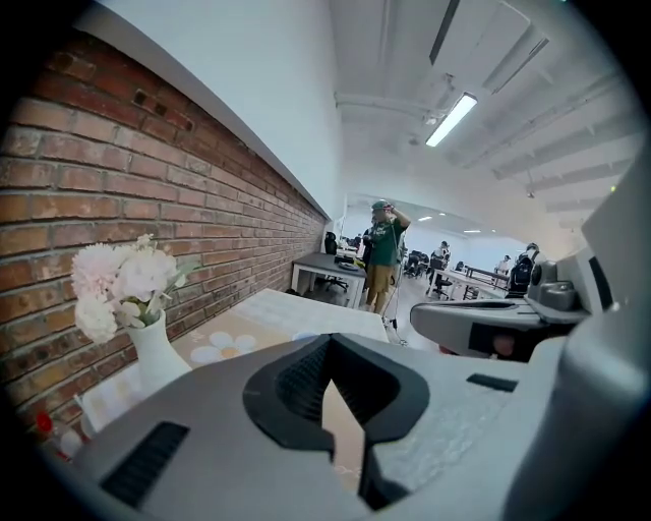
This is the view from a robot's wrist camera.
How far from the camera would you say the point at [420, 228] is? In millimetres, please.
4930
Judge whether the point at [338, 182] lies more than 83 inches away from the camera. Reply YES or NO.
YES
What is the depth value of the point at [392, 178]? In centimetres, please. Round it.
295
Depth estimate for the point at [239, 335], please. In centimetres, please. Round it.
40
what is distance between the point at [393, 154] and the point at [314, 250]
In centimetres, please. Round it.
269
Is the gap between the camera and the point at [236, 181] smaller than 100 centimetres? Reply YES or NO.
YES
